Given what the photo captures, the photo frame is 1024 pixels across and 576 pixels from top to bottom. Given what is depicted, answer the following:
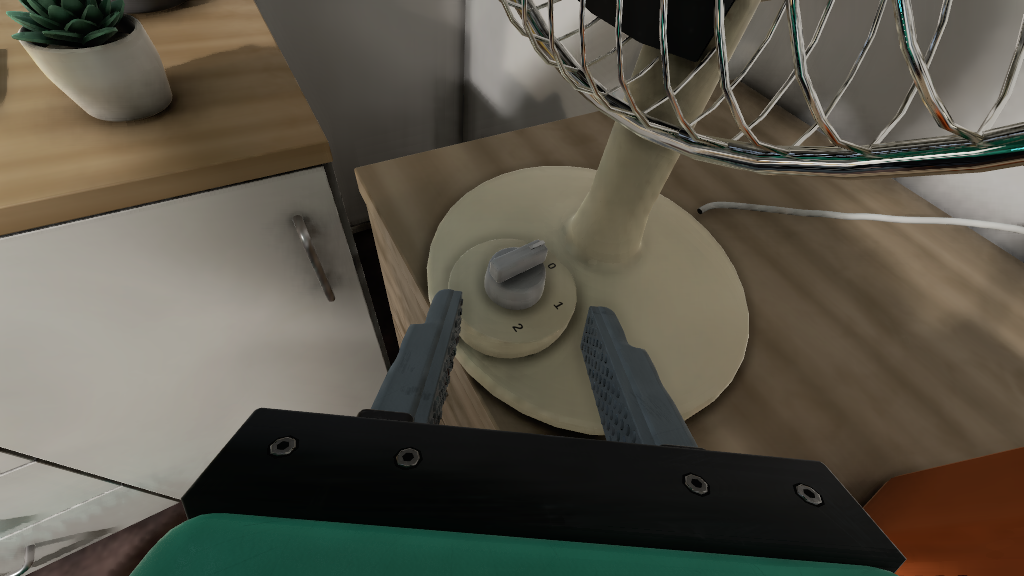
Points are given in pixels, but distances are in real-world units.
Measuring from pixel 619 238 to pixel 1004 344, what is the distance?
308 millimetres

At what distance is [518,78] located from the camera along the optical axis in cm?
88.7

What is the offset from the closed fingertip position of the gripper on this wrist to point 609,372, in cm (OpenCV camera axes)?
(2.6, 1.3, -4.0)

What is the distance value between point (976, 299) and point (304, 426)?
46.0cm

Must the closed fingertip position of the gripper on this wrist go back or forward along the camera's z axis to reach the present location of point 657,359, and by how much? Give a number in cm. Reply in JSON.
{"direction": "forward", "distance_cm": 5.0}

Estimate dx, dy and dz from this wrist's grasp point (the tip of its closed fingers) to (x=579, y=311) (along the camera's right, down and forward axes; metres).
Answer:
(0.032, 0.000, 0.053)

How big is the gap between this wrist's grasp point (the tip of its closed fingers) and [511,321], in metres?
0.04

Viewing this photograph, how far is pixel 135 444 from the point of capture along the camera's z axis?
0.58 metres

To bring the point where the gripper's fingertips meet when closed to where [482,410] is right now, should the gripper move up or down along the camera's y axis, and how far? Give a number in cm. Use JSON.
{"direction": "down", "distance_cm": 5.4}

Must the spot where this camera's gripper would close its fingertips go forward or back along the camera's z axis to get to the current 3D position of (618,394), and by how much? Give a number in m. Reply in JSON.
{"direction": "back", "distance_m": 0.050}

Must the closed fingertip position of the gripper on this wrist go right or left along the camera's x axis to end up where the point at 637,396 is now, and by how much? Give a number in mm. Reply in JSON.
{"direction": "right", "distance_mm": 30}

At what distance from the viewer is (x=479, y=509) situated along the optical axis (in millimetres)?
61

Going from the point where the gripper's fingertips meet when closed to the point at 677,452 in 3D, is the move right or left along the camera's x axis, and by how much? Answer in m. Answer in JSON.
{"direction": "right", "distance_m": 0.027}

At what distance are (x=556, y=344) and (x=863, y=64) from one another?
1.441 feet

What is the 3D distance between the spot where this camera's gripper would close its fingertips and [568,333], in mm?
57

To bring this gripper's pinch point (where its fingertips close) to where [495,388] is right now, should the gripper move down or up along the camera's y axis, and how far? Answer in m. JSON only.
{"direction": "down", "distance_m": 0.039}

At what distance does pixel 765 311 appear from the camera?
27.4cm

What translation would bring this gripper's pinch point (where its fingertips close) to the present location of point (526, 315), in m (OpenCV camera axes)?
(0.003, 0.001, 0.041)

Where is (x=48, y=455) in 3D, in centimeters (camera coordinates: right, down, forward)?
(-58.9, 21.3, 50.6)

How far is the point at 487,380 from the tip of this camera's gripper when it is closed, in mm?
58
